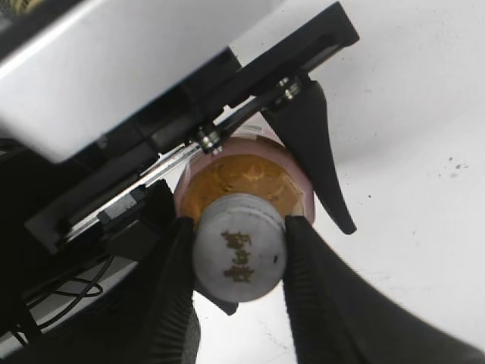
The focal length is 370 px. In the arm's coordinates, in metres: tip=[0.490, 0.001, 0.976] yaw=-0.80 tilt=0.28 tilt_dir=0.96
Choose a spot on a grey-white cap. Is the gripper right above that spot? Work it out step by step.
Grey-white cap: at (239, 246)
Where the gripper would land: (241, 246)
Offset right in the picture ≈ 0.000 m
Offset up in the picture ≈ 0.006 m
Picture right, in the arm's axes = (cos(yaw), sin(yaw)) = (cos(-0.80), sin(-0.80)) = (0.697, -0.717)
Picture up, in the arm's axes = (-sin(yaw), cos(yaw)) = (0.717, 0.697)
Move = offset right * picture right + offset up * picture up = 0.000 * (0.697, -0.717) + 0.006 * (0.717, 0.697) = (0.004, 0.004) m
New position = tip + move = (0.490, 0.001) + (0.004, 0.004) = (0.494, 0.005) m
Length of the move = sqrt(0.004^2 + 0.004^2) = 0.006 m
Lined up (within 0.02 m)? 0.006 < 0.02, so yes
